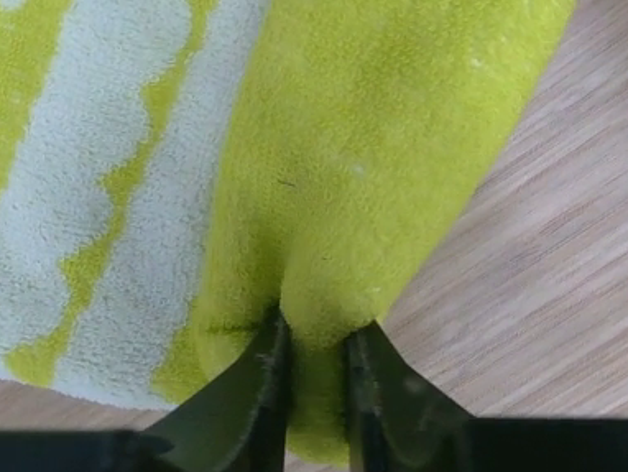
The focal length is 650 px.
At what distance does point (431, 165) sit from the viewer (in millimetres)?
125

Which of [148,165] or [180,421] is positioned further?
[148,165]

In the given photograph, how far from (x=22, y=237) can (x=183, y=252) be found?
35 mm

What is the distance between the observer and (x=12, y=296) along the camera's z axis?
14.5 cm

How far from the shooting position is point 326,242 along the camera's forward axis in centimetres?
12.7

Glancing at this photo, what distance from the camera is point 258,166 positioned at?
13.3 cm

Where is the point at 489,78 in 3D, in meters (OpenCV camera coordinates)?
(0.034, -0.030, 0.123)

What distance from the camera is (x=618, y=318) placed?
153 millimetres

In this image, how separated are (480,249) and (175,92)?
0.255 feet

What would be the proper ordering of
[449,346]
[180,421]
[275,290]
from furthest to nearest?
[449,346]
[275,290]
[180,421]

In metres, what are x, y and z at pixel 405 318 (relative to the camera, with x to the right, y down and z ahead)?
(0.022, 0.020, 0.155)

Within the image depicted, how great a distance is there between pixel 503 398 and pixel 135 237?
9.7 centimetres

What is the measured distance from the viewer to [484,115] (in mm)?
124

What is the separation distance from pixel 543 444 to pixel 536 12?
108 mm

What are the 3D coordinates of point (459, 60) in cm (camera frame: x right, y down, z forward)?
(2.8, -3.4, 12.4)

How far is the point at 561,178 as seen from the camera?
0.482 feet

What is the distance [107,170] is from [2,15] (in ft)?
0.122

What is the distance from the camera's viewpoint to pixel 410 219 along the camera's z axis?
0.127 meters

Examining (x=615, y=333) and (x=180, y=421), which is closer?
(x=180, y=421)

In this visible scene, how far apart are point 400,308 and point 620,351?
0.183 feet

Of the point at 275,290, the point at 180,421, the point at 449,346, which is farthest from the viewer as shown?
the point at 449,346

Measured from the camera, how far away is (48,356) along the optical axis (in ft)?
0.480
